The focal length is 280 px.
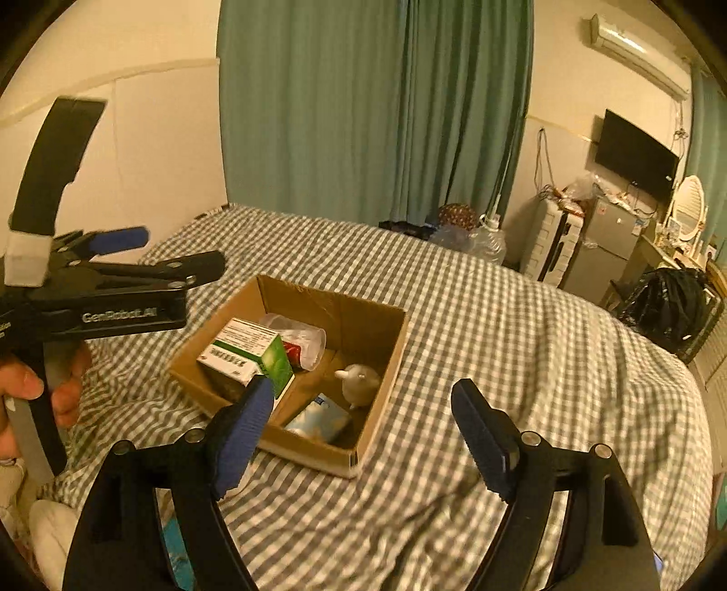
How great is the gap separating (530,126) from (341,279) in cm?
191.4

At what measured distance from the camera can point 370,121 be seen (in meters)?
1.45

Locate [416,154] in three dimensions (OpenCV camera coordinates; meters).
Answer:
(0.415, -1.180, 1.944)

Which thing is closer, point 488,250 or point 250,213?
point 250,213

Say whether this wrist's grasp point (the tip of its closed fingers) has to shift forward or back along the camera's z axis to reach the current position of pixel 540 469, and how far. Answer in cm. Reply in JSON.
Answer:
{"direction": "back", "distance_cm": 6.9}

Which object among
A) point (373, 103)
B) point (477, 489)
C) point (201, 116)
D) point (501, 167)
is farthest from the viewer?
point (501, 167)

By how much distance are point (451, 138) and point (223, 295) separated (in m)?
2.01

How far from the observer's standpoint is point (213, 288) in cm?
48.9

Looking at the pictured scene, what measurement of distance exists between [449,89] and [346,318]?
211.5 centimetres

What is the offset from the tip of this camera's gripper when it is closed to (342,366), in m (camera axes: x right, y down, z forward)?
(-0.030, 0.048, 0.253)

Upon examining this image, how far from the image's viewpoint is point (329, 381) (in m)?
0.37

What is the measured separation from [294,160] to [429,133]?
128.1 centimetres

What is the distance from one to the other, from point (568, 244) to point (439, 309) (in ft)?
4.83

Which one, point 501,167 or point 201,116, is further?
point 501,167

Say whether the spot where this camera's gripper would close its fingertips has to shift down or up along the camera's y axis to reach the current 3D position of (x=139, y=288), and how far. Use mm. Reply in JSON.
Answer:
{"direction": "up", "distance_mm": 44}

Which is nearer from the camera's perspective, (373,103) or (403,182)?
(373,103)

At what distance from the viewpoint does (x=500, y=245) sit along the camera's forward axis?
1438mm

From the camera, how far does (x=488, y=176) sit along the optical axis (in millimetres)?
1824

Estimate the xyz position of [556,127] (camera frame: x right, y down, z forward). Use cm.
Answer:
(133.6, -122.6, 129.2)

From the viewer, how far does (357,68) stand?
43.84 inches

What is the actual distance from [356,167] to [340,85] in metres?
0.53

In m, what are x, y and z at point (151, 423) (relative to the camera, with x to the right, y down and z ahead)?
(-0.294, 0.163, 0.281)

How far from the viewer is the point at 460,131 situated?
1.74 metres

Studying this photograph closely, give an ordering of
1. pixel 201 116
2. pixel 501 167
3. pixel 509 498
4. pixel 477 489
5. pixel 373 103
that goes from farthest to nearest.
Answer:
1. pixel 501 167
2. pixel 373 103
3. pixel 201 116
4. pixel 477 489
5. pixel 509 498

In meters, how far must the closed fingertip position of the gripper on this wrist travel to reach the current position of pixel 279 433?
0.13

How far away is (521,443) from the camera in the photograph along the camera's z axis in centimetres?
7.3

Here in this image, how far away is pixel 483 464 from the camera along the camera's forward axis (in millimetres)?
81
